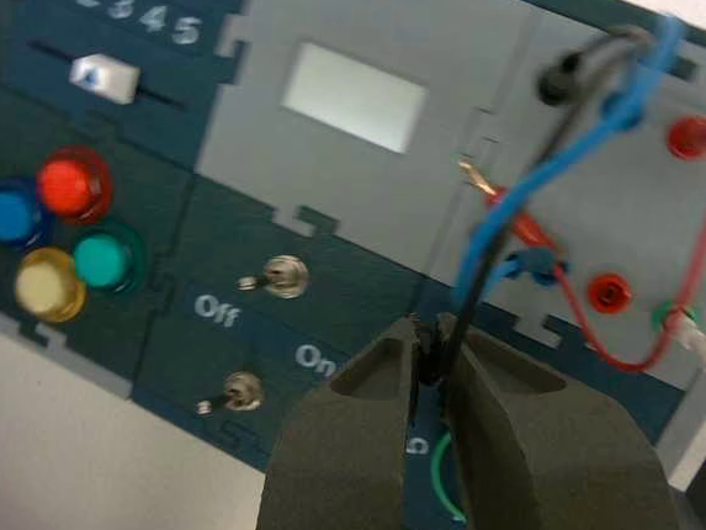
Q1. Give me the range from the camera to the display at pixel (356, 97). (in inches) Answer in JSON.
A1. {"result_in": 7.5}

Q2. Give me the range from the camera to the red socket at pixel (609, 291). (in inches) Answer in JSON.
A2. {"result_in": 7.1}

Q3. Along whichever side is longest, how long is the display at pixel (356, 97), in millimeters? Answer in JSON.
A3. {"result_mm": 51}

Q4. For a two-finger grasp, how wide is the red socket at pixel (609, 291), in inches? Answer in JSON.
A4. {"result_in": 0.6}

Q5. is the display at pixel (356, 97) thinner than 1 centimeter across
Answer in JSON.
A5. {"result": false}

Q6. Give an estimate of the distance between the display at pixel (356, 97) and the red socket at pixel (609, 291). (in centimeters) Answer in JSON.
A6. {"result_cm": 11.2}

